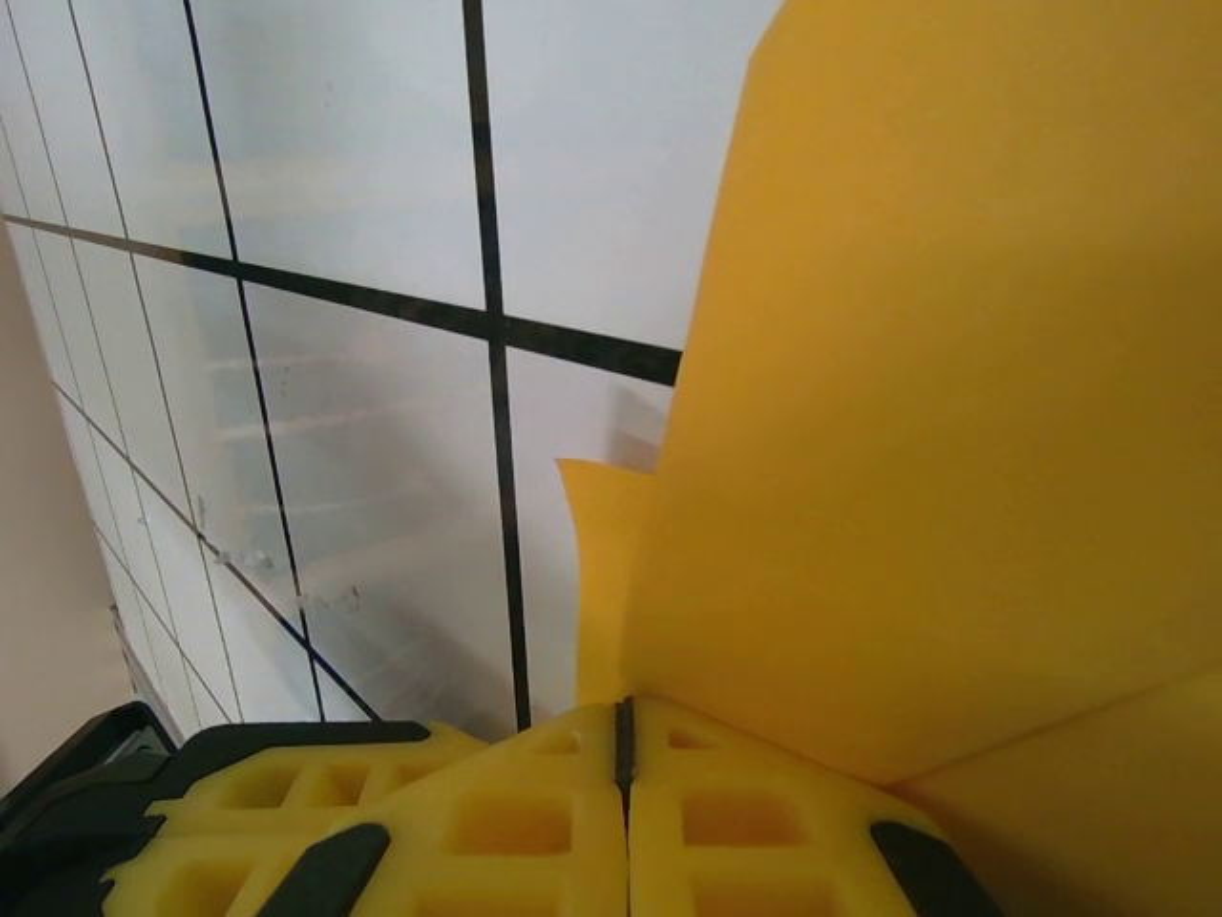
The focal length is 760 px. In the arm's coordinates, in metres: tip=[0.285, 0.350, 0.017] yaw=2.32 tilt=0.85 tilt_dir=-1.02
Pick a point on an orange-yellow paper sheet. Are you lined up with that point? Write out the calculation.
Orange-yellow paper sheet: at (930, 535)
Going straight down, the gripper lands at: (653, 728)
Offset right in the picture ≈ 0.033 m
Offset up in the picture ≈ 0.037 m
Picture right, in the arm's axes = (cos(yaw), sin(yaw)) = (cos(2.32), sin(2.32)) = (-0.681, 0.732)
Picture up, in the arm's axes = (-sin(yaw), cos(yaw)) = (-0.732, -0.681)
Move = offset right × picture right + offset up × picture up = 0.033 × (-0.681, 0.732) + 0.037 × (-0.732, -0.681) = (-0.050, -0.001) m
Target = tip + move = (0.285, 0.350) + (-0.050, -0.001) = (0.235, 0.349) m
Distance to move = √((-0.050)² + (-0.001)²) = 0.050 m
Lined up (within 0.02 m)? 0.050 ≥ 0.02, so no
